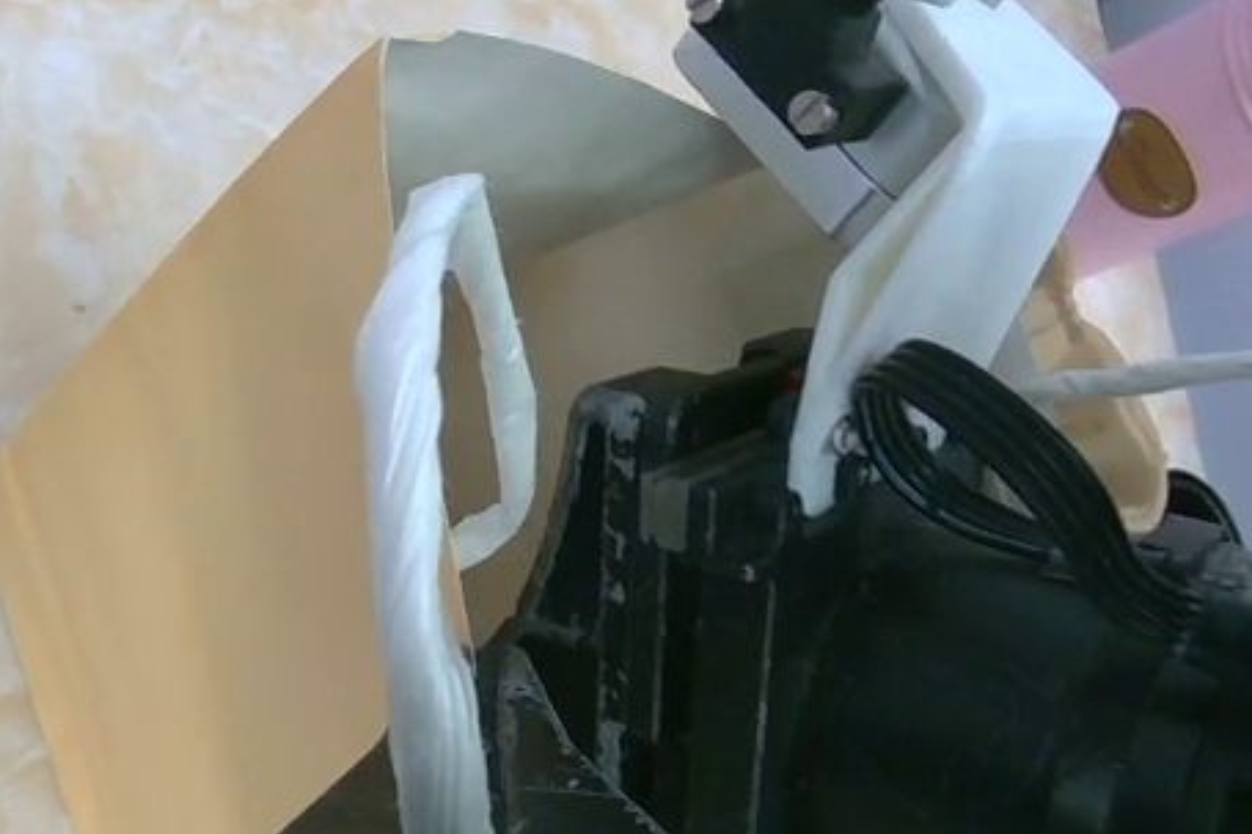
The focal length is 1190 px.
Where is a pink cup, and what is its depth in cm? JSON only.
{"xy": [1201, 72], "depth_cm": 54.6}
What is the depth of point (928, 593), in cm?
16.1
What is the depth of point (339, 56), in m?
0.464
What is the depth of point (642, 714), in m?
0.167
